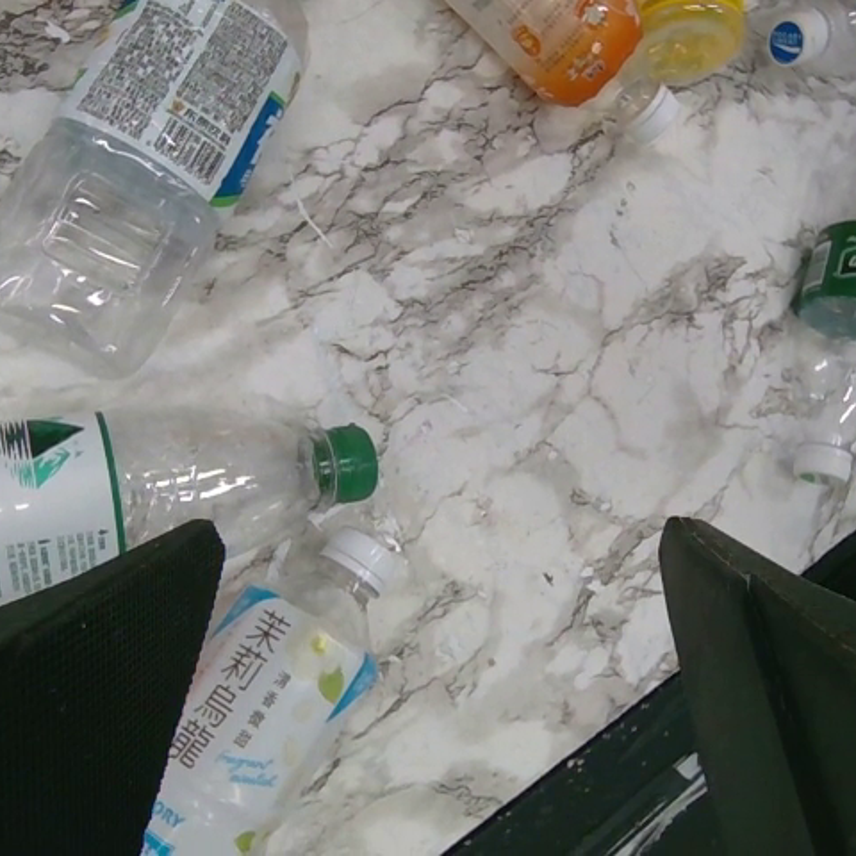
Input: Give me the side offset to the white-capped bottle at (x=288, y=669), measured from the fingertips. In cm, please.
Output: left 6.0 cm
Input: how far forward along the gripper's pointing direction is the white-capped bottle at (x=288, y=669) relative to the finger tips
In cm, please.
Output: 3.3 cm
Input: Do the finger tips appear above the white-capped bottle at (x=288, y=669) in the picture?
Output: yes
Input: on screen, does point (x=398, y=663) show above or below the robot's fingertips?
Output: below
